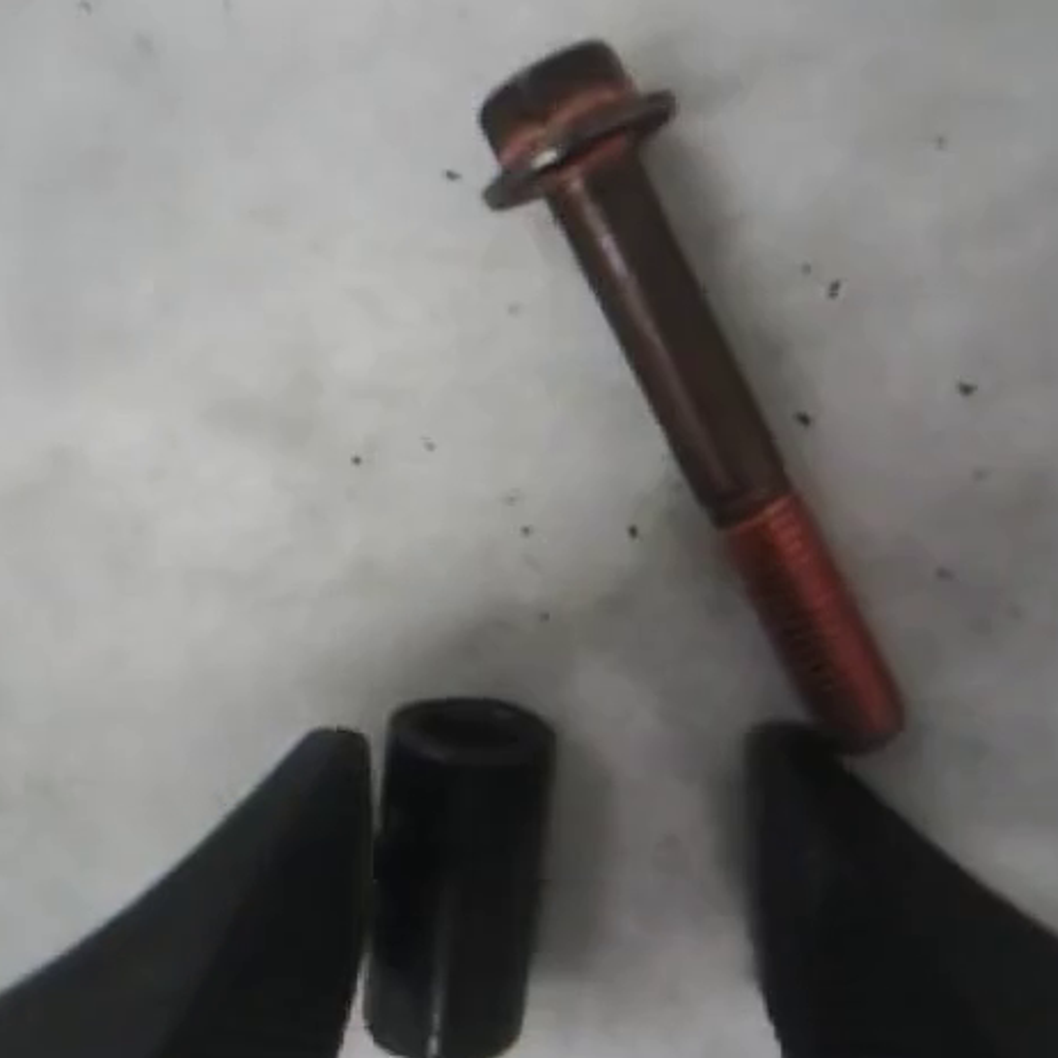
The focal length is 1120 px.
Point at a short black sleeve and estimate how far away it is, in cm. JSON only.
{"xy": [459, 905], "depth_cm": 11.2}
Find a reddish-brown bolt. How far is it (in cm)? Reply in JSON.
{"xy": [683, 390], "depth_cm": 10.6}
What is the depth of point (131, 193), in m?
0.131
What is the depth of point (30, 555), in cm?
13.9
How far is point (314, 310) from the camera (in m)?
0.128
